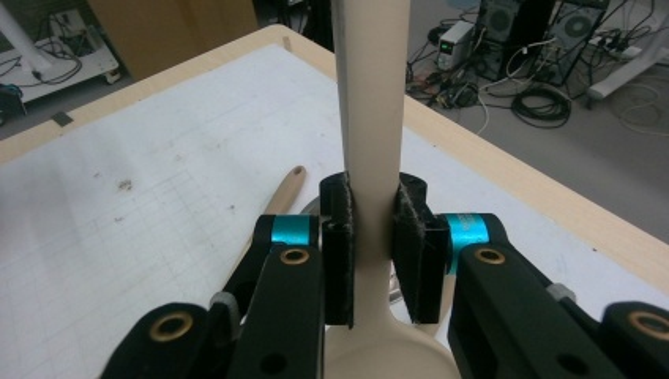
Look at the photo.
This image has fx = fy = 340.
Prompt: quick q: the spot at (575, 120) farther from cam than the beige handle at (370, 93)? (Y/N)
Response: Y

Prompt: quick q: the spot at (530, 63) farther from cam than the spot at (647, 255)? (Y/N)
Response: Y

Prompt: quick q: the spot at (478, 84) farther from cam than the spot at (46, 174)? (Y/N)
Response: Y

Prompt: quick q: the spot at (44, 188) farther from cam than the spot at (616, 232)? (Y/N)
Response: Y

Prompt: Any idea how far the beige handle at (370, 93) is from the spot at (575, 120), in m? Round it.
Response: approximately 1.61 m

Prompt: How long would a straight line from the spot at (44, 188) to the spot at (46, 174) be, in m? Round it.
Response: approximately 0.03 m

